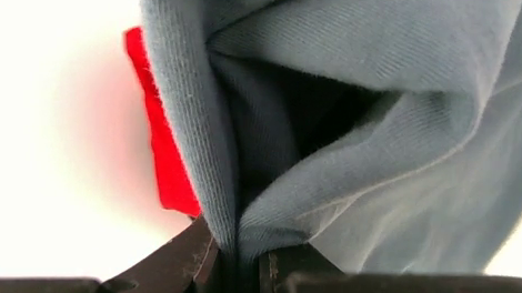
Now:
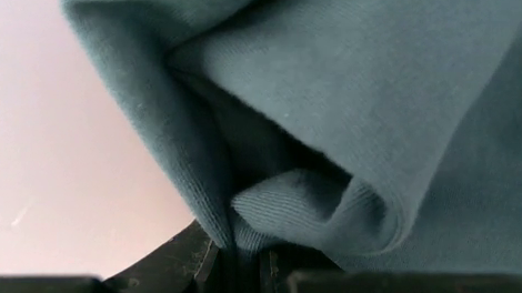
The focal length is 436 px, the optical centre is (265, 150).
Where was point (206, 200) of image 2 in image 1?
moved
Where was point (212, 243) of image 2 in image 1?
on the gripper
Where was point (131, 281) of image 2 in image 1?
on the gripper
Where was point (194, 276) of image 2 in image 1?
on the gripper
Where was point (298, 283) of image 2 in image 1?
on the gripper
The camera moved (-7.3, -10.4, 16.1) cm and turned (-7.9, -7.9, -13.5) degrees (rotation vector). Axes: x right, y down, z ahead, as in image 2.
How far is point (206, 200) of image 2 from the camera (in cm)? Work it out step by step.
In image 1: it moved, so can't triangulate
Estimated depth ≈ 9.3 cm
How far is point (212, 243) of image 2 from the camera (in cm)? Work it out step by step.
In image 1: it moves with the camera, so can't triangulate
Estimated depth ≈ 9.8 cm
